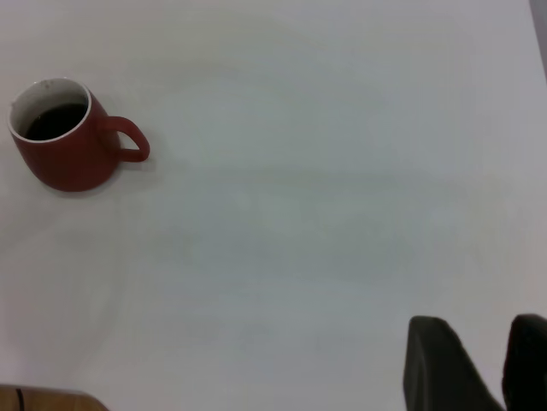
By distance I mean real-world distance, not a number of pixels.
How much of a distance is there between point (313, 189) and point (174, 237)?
0.522 ft

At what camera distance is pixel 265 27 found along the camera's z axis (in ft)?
2.30

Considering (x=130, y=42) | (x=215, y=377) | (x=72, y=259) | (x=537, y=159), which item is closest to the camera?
(x=215, y=377)

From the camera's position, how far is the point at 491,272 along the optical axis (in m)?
0.53

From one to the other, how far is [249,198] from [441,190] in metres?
0.21

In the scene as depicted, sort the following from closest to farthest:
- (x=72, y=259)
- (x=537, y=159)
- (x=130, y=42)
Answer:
(x=72, y=259) → (x=537, y=159) → (x=130, y=42)

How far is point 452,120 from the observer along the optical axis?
24.54 inches

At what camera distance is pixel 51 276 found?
1.712ft

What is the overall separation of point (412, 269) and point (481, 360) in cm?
10.3

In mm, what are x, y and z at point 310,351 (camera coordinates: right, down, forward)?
(39, 132, 485)

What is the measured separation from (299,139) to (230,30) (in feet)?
0.66

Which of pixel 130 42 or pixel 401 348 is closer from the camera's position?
pixel 401 348

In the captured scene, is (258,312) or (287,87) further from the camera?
(287,87)

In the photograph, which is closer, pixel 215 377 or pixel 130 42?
pixel 215 377

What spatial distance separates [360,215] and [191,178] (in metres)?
0.19

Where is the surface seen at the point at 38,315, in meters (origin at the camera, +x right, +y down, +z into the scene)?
(-0.221, 0.101, 0.502)

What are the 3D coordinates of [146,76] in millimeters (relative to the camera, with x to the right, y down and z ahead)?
(-153, -167, 656)

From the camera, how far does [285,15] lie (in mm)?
714

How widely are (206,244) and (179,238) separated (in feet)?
0.10

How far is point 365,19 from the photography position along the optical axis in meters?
0.71

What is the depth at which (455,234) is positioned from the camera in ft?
1.79

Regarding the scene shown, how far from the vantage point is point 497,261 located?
53.1 centimetres

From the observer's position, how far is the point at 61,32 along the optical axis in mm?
694
